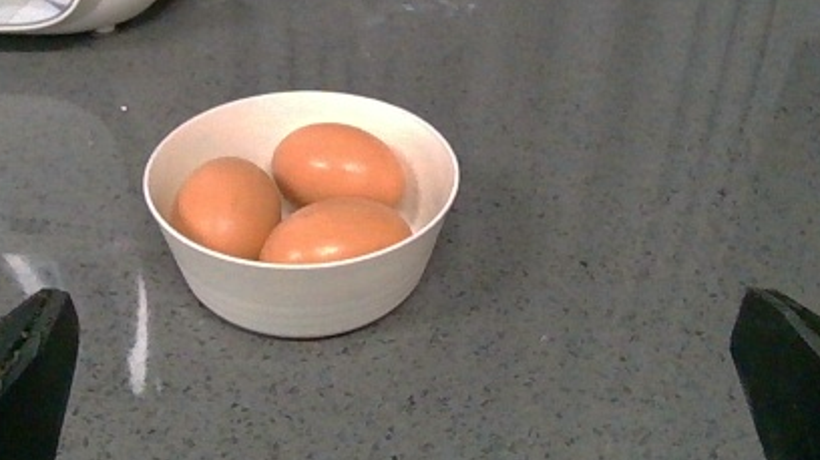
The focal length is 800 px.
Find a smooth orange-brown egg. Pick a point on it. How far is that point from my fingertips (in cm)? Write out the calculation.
Where the fingertips would meet: at (386, 312), depth ≈ 10.0 cm
Smooth orange-brown egg: at (324, 161), depth ≈ 32.6 cm
Forward = object depth - fingertip depth = 32.6 - 10.0 = 22.6 cm
Right of the fingertips ≈ -0.8 cm
Down from the fingertips ≈ -1.1 cm
Straight-line distance = sqrt(forward^2 + right^2 + down^2) = sqrt(22.6^2 + (-0.8)^2 + (-1.1)^2) = 22.6 cm
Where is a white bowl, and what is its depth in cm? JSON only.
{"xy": [266, 298], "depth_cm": 26.9}
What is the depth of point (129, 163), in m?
0.396
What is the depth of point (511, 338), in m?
0.291
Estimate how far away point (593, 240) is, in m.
0.340
